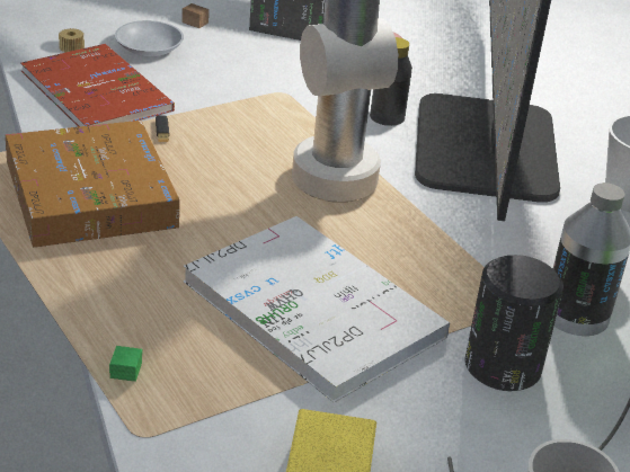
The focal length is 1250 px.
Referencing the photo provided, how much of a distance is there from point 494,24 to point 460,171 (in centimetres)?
23.5

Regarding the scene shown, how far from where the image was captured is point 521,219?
1406 millimetres

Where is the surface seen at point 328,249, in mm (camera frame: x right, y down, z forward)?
(14, 14, 1290)

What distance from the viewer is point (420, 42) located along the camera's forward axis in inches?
69.04

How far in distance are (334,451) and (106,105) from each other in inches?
25.22

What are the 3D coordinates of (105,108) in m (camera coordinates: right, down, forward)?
(-0.252, -0.153, 1.502)

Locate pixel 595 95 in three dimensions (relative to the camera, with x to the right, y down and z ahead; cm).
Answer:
(37.5, -18.8, 166.7)

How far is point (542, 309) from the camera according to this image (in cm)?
110.7

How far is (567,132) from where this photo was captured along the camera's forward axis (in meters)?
1.58

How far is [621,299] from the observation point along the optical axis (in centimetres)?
129.9

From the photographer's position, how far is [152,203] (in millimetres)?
1303

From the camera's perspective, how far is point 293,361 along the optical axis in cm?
115.9

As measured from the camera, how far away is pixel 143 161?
1.37 metres

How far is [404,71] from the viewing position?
1514 mm

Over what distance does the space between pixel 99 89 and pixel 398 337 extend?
1.863 ft

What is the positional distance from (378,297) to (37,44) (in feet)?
2.22
